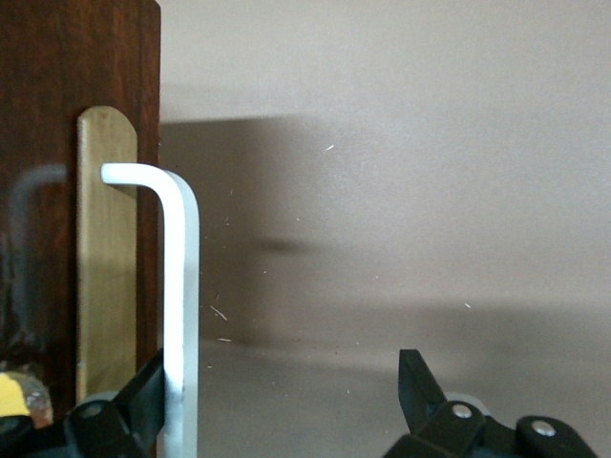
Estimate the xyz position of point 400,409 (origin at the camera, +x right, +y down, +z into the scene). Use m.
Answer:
(0.065, 0.124, 0.259)

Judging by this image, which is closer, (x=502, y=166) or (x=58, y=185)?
(x=58, y=185)

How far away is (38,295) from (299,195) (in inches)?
6.90

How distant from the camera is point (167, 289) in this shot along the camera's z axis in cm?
12.6

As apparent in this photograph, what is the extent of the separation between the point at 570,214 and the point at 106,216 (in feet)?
0.852

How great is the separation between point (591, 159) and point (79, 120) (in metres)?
0.276

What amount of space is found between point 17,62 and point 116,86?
3.7cm

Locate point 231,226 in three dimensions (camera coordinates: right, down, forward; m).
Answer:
(-0.058, -0.005, 0.280)

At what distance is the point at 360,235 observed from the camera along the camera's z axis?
0.260 metres

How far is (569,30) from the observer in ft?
0.749

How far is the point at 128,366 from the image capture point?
0.152m

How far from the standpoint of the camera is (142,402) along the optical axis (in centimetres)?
11.4

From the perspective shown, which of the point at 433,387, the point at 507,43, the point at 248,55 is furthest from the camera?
the point at 248,55

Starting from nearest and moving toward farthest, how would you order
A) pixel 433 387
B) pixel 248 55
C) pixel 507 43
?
1. pixel 433 387
2. pixel 507 43
3. pixel 248 55

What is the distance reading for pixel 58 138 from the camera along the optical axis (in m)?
0.127

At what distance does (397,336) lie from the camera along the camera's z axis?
25.7 centimetres

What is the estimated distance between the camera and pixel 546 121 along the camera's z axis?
0.233 m

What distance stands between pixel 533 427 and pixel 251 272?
0.690 feet

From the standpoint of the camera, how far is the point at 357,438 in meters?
0.266

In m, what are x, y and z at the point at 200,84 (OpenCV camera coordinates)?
(-0.082, -0.114, 0.281)

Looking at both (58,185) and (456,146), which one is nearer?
(58,185)

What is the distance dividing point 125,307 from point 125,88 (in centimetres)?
9.1

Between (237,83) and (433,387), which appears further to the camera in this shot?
(237,83)
